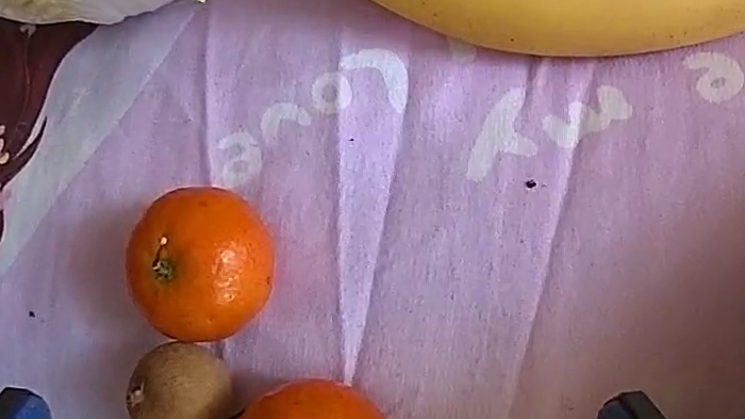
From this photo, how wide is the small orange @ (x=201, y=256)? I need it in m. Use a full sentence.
To grasp the small orange @ (x=201, y=256), the gripper must open about 0.035 m.

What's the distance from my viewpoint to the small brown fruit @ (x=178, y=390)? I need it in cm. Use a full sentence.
The small brown fruit @ (x=178, y=390) has a depth from the camera of 14.7 cm.

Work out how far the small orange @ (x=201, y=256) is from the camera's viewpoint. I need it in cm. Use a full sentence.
Looking through the camera, the small orange @ (x=201, y=256) is about 14.6 cm away.

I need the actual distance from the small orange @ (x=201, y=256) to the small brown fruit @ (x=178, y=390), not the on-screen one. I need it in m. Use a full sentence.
distance from the small orange @ (x=201, y=256) to the small brown fruit @ (x=178, y=390) is roughly 0.033 m

